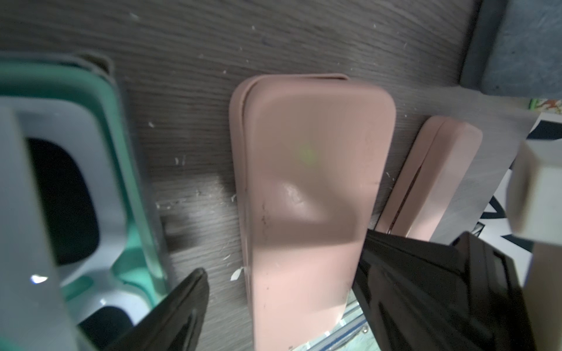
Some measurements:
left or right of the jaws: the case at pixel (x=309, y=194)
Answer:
right
